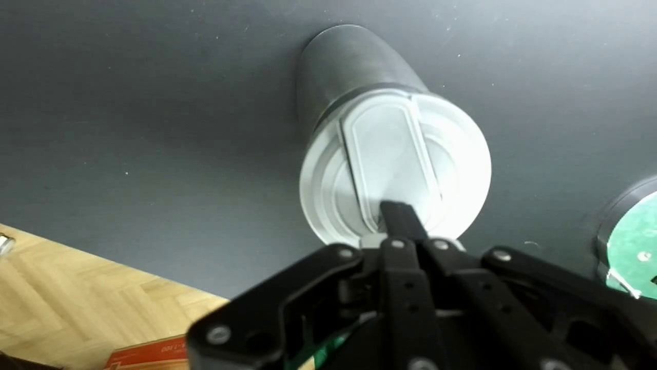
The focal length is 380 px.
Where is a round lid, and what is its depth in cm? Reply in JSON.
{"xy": [398, 149], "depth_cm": 17.9}
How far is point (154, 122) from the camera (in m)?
0.392
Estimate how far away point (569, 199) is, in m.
0.462
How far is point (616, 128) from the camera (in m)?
0.423
